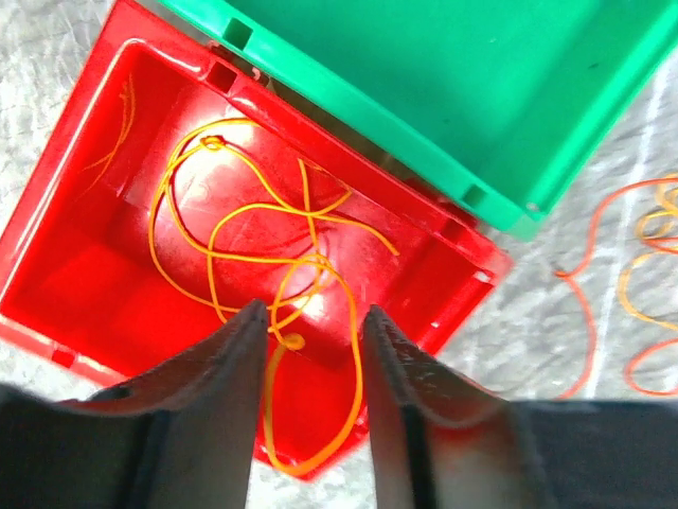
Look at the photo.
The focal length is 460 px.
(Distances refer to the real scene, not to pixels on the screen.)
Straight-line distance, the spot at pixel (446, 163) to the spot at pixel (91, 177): 12.2 cm.
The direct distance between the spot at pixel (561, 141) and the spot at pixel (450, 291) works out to 7.7 cm.
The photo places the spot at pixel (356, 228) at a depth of 23.2 cm.
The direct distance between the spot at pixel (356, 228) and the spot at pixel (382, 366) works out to 14.4 cm.
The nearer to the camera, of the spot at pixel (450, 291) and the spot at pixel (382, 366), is the spot at pixel (382, 366).
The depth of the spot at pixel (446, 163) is 14.7 cm.
